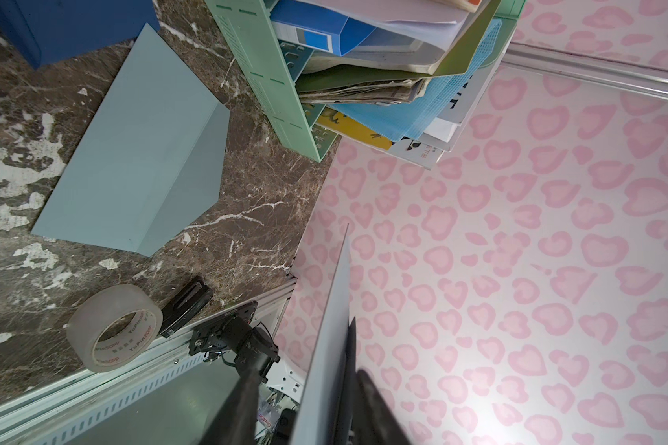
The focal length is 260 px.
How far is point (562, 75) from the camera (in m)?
0.559
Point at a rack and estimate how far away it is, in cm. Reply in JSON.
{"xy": [272, 61], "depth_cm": 30.6}
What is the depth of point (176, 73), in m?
0.295
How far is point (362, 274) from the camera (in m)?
0.812
